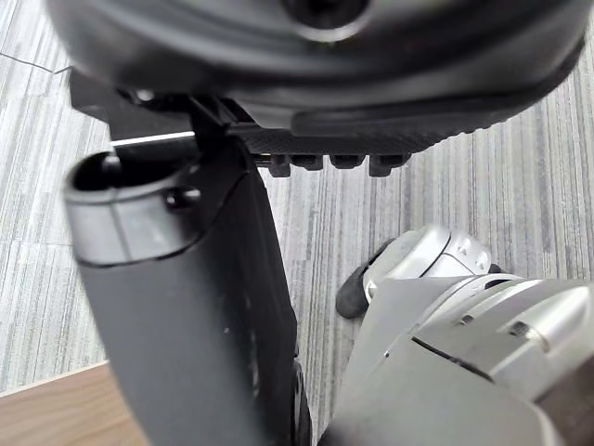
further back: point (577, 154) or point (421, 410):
point (577, 154)
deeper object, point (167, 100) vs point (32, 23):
point (32, 23)
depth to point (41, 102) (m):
0.849
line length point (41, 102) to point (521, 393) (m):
1.253
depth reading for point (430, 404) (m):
0.090
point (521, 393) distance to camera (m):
0.079
